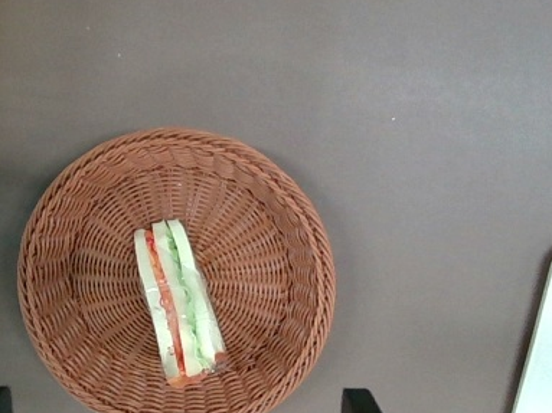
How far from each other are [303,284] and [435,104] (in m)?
0.209

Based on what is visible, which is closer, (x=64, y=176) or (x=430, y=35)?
(x=64, y=176)

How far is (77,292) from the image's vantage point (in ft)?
1.791

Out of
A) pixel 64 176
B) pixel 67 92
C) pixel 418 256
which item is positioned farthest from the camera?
pixel 418 256

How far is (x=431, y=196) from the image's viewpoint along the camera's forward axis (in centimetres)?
55.3

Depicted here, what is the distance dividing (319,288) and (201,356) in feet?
0.409

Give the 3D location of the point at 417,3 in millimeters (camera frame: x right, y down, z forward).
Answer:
(127, -185, 525)

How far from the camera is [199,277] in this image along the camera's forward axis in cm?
49.4

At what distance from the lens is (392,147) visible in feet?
1.785

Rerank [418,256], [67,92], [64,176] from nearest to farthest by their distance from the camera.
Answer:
[64,176]
[67,92]
[418,256]

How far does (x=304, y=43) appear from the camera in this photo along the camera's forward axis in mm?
526

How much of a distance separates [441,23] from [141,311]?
39.4cm

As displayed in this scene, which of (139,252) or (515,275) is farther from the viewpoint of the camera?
(515,275)

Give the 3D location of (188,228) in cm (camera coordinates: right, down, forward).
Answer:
(-8.5, 2.1, 53.5)

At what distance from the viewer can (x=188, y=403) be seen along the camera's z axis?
539mm

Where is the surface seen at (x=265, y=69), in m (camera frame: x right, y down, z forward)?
(-0.010, -0.128, 0.528)

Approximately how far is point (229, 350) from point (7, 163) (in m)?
0.289

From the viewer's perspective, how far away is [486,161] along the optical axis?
1.803 feet

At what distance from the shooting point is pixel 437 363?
580 millimetres

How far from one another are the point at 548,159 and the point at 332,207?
0.206 meters

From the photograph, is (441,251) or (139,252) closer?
(139,252)

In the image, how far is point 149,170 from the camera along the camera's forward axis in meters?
0.528
